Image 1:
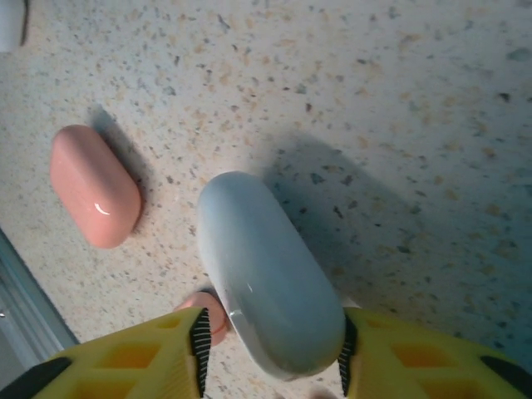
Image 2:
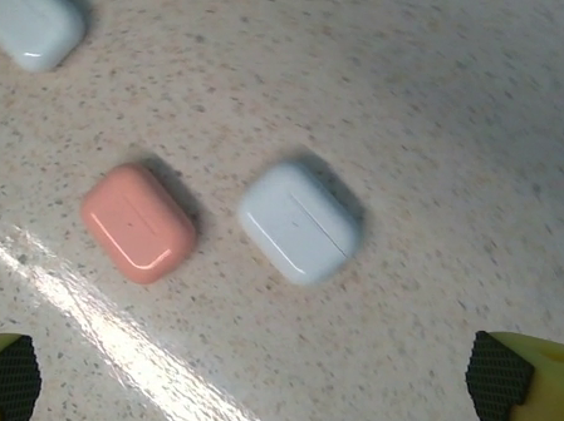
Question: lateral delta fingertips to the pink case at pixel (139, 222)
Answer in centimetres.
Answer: 5.5 centimeters to the left.

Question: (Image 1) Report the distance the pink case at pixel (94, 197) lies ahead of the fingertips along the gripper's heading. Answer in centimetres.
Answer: Approx. 6.1 centimeters.

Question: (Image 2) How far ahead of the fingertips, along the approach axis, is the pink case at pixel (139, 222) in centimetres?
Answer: 14.1 centimeters.

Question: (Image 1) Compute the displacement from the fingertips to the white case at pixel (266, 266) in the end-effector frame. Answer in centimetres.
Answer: Approximately 0.2 centimeters to the left, 2.5 centimeters up and 0.6 centimeters back.

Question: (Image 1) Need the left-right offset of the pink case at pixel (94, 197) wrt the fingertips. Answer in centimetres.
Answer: 7.8 centimeters to the left to line up with the pink case at pixel (94, 197).

